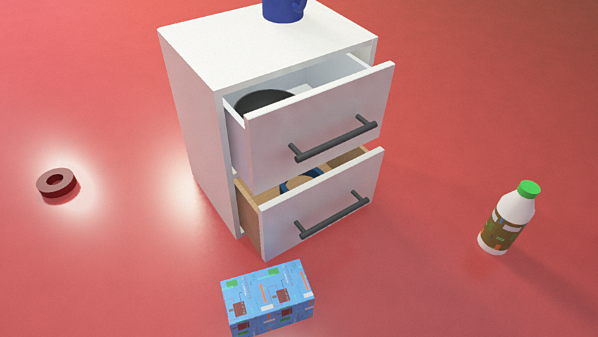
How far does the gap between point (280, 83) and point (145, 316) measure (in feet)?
1.541

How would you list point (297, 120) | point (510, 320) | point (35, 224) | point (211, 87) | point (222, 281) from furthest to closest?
point (35, 224), point (510, 320), point (222, 281), point (297, 120), point (211, 87)

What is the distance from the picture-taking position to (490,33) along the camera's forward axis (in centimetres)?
135.0

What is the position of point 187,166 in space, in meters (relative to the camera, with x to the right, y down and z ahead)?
(-0.247, -0.004, 0.841)

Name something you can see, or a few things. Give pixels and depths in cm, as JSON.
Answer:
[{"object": "bottle", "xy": [508, 218], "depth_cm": 63.6}, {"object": "box", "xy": [267, 299], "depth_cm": 56.0}]

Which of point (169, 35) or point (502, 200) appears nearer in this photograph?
point (169, 35)

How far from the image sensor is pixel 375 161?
0.673 m

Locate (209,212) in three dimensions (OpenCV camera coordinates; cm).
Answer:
(-17.6, 8.8, 75.2)

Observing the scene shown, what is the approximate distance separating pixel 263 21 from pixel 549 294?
666 mm

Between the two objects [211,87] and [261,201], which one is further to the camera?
[261,201]

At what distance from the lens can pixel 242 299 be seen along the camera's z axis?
55.9cm

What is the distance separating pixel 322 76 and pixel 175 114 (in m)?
0.438

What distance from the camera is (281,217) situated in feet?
1.982

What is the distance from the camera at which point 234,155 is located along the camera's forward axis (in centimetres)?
57.3

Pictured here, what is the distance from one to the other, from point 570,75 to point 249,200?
111.7 centimetres

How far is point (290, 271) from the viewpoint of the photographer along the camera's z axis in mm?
593

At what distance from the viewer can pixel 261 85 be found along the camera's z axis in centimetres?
71.5

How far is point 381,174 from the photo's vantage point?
0.841 metres
